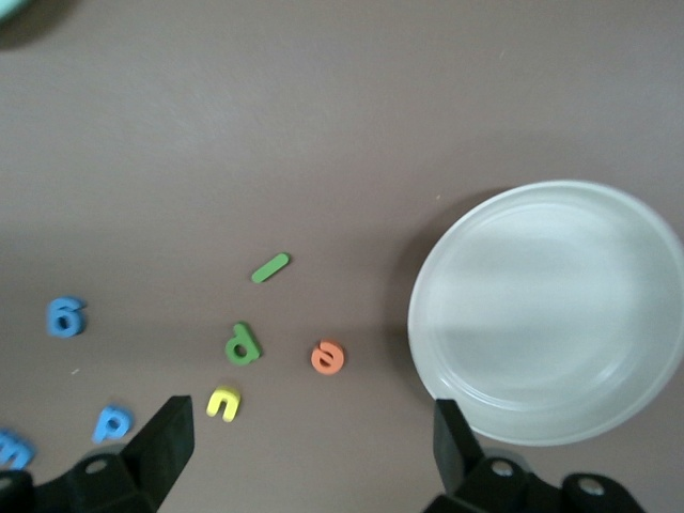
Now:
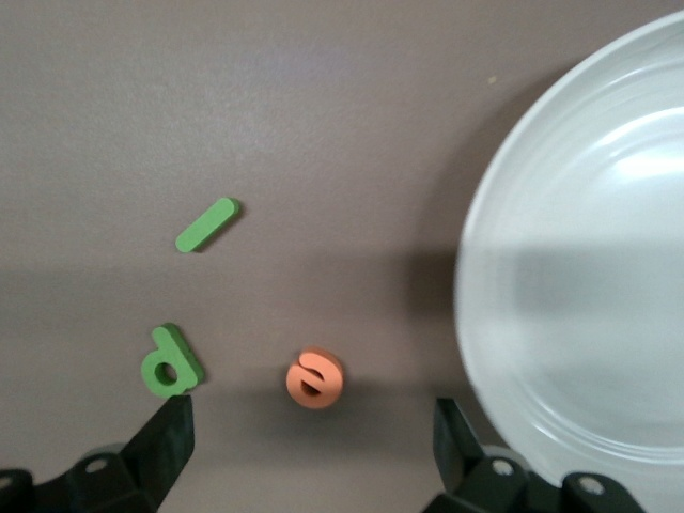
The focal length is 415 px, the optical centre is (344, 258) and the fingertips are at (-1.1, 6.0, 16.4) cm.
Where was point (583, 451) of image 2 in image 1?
[474, 402]
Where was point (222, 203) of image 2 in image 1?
[281, 256]
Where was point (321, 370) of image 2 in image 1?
[332, 353]
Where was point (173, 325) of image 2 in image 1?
[245, 322]
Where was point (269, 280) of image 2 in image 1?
[305, 300]
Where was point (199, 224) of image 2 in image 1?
[266, 268]
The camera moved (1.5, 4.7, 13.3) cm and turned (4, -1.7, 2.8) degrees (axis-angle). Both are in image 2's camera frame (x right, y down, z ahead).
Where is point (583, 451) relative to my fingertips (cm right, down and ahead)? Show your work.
Same point in image 1: (474, 402)
Lens distortion: small
Without the rotation = (474, 402) rotated by (-4, 1.7, -2.8) degrees = (499, 430)
Disparity in x = 499 - 583 = -84 px
Pixels from centre = 499 - 344 = 155 px
Depth = (focal length × move right - pixels from centre × move ahead) / disparity = (415 × 1.5 - 155 × 13.3) / (-84) = (622.5 - 2061.5) / (-84) = -1439 / (-84) = 17.1 cm
Right of the camera ≈ 9.9 cm
Down from the camera ≈ 8.1 cm
Offset = (right, down, depth) - fingertips = (9.9, 8.1, 17.1) - (-1.1, 6.0, 16.4) = (11.0, 2.1, 0.7) cm
Between the fingers? no
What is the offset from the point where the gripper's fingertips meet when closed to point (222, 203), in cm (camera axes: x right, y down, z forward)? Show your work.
Same point in image 1: (281, 256)
Lens distortion: small
Without the rotation = (281, 256) rotated by (-4, 1.7, -2.8) degrees = (294, 288)
Disparity in y = 288 - 203 = 85 px
Pixels from centre = 288 - 258 = 30 px
Depth = (focal length × move down - pixels from centre × move ahead) / disparity = (415 × 4.7 - 30 × 13.3) / 85 = (1950.5 - 399) / 85 = 1551.5 / 85 = 18.3 cm
Right of the camera = (x - centre x) × depth / focal length = (222 - 344) × 18.3 / 415 = -5.4 cm
Down from the camera = (y - centre y) × depth / focal length = (203 - 258) × 18.3 / 415 = -2.4 cm
Offset = (right, down, depth) - fingertips = (-5.4, -2.4, 18.3) - (-1.1, 6.0, 16.4) = (-4.3, -8.4, 1.9) cm
Between the fingers? no
